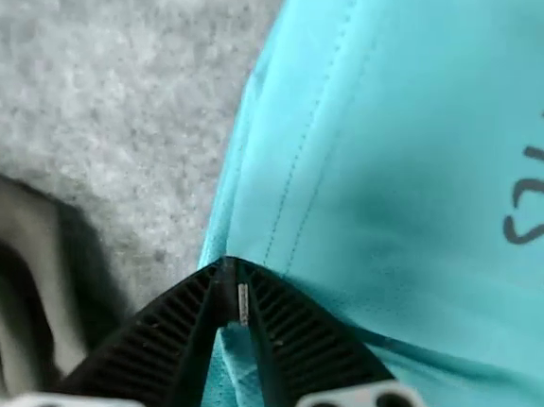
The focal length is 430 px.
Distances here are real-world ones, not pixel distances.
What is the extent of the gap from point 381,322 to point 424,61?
7.1 cm

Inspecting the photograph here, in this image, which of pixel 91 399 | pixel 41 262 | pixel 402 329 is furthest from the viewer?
pixel 402 329

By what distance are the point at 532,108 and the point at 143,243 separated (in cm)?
10.2

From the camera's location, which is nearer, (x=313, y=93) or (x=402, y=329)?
(x=313, y=93)

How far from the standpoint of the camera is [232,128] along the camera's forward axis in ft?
0.34

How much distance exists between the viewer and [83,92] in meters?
0.10

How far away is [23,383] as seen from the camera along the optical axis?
10.4cm

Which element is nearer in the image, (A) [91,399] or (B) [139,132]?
(A) [91,399]

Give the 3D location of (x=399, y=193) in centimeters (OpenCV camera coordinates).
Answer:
(3.3, -0.3, 11.2)

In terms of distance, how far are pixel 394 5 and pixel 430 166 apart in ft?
0.13

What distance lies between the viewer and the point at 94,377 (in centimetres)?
8.2

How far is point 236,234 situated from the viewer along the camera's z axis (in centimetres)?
11.7

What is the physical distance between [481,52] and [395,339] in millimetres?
79

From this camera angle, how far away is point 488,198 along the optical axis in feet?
0.36

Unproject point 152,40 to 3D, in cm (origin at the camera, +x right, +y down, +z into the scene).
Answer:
(-2.6, -3.6, 9.3)

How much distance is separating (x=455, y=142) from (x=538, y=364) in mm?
74

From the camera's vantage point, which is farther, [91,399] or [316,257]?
[316,257]

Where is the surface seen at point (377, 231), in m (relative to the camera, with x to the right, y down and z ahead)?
(0.028, 0.008, 0.117)

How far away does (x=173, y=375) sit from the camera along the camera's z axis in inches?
3.30

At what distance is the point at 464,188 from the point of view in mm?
111

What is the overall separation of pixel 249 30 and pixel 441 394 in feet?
0.38

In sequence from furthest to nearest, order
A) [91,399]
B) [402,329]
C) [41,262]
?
[402,329] → [41,262] → [91,399]

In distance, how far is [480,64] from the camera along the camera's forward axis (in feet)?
0.32
